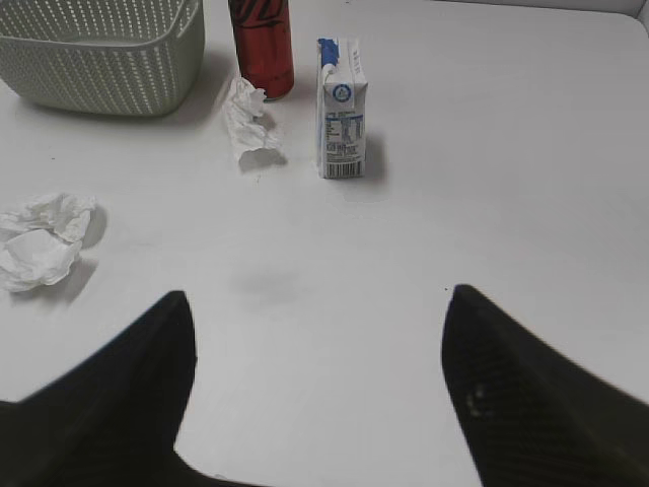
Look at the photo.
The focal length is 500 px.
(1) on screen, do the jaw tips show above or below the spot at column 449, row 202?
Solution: Below.
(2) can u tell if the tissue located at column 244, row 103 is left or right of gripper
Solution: Left.
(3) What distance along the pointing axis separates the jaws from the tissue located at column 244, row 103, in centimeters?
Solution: 38.5 cm.
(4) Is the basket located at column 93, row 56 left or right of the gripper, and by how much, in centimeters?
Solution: 19.1 cm to the left.
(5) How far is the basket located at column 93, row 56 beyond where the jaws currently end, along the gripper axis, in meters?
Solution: 0.362 m.
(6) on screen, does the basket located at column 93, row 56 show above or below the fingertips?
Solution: Above.
